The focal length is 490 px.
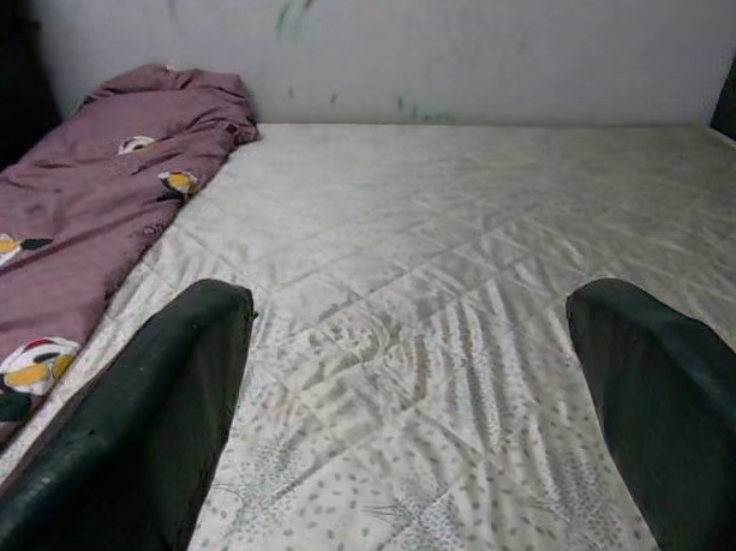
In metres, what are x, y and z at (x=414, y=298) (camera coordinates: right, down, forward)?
(0.066, 0.032, 0.692)

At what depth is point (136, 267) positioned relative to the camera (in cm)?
77.1

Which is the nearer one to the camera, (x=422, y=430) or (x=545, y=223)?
(x=422, y=430)

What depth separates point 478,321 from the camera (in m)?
0.649

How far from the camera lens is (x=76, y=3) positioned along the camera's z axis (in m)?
1.221

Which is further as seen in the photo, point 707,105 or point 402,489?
point 707,105

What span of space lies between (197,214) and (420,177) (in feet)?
1.495

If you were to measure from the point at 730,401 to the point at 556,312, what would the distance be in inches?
25.04

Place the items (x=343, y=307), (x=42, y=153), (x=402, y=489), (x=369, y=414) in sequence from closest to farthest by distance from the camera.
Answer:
(x=402, y=489) → (x=369, y=414) → (x=343, y=307) → (x=42, y=153)

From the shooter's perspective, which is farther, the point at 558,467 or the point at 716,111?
the point at 716,111

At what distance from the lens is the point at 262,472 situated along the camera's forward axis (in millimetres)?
474

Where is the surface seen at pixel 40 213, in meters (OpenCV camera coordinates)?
(-0.567, -0.108, 0.852)

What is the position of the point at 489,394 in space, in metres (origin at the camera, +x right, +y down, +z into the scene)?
(0.135, 0.132, 0.546)

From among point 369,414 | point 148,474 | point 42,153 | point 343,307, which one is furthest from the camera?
point 42,153

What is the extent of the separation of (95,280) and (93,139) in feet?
1.791

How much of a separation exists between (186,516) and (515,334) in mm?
597

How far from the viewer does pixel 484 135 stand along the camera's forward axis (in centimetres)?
124.3

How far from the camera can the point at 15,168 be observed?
39.90 inches

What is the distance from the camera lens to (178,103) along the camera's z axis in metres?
1.199

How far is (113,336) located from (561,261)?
25.81 inches

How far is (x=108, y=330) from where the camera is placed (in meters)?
0.652

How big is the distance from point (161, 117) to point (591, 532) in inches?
46.36

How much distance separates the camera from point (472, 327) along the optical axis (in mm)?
640
